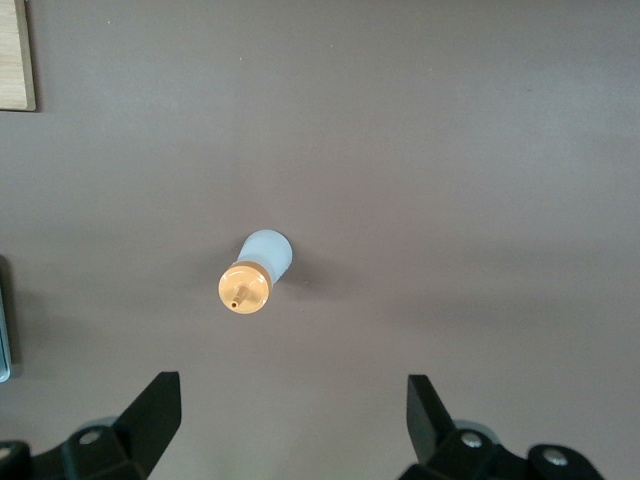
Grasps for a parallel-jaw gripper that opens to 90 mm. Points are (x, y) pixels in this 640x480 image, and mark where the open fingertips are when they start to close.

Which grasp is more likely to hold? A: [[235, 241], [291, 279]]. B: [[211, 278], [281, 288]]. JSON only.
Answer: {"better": "B", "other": "slips"}

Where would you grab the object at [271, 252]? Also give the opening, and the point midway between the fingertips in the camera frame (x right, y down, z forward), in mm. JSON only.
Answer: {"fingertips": [[218, 264], [277, 302]], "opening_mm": 74, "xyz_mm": [-79, 44, 410]}

